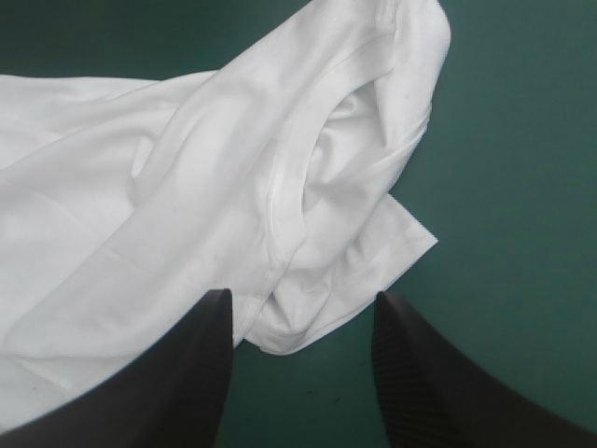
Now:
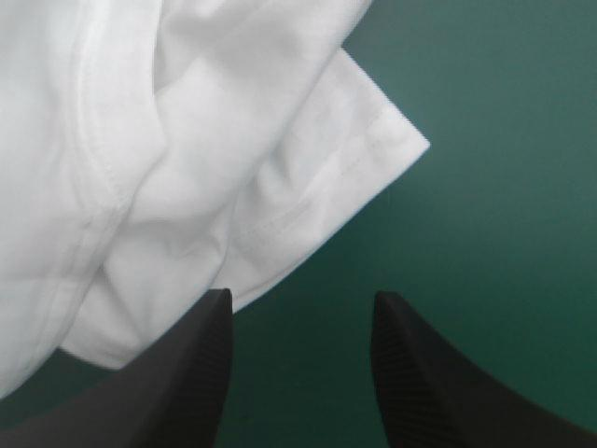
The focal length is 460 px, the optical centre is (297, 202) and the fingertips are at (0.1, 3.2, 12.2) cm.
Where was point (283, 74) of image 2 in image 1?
[360, 205]
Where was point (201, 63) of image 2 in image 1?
[322, 200]
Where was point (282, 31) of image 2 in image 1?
[359, 188]
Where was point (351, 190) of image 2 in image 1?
[396, 262]
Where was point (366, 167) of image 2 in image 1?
[404, 251]
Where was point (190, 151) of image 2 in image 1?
[316, 238]
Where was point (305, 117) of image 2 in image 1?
[371, 225]
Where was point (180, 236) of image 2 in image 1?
[309, 280]
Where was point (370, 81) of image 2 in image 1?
[404, 209]
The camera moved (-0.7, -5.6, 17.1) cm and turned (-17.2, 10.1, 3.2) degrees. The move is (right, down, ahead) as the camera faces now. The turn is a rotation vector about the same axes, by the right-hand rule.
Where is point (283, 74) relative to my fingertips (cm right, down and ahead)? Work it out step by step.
Match in image 1: (360, 205)
Lens distortion: small, but there's too little parallax to triangulate reliably
Estimated depth ≈ 14.6 cm
Right of the camera = (x - centre x) * depth / focal length = (283 - 297) * 14.6 / 460 = -0.4 cm
Down from the camera = (y - centre y) * depth / focal length = (74 - 202) * 14.6 / 460 = -4.1 cm
From the fingertips = (right, down, depth) - fingertips = (-0.4, -4.1, 14.6) - (0.1, 3.2, 12.2) = (-0.5, -7.3, 2.4) cm
Between the fingers? no
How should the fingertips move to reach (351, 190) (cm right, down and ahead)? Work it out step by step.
Match in image 1: (396, 262)
Lens distortion: small
Without the rotation = (396, 262) rotated by (17.2, -10.1, -3.2) degrees = (313, 119)
Disparity in y = 119 - 190 = -71 px
Pixels from centre = 119 - 202 = -83 px
Depth = (focal length * move down - pixels from centre * move ahead) / disparity = (460 * (-5.6) - (-83) * 17.1) / (-71) = (-2576 - (-1419.3)) / (-71) = -1156.7 / (-71) = 16.3 cm
Right of the camera = (x - centre x) * depth / focal length = (351 - 297) * 16.3 / 460 = 1.9 cm
Down from the camera = (y - centre y) * depth / focal length = (190 - 202) * 16.3 / 460 = -0.4 cm
From the fingertips = (right, down, depth) - fingertips = (1.9, -0.4, 16.3) - (0.1, 3.2, 12.2) = (1.8, -3.6, 4.1) cm
Between the fingers? no
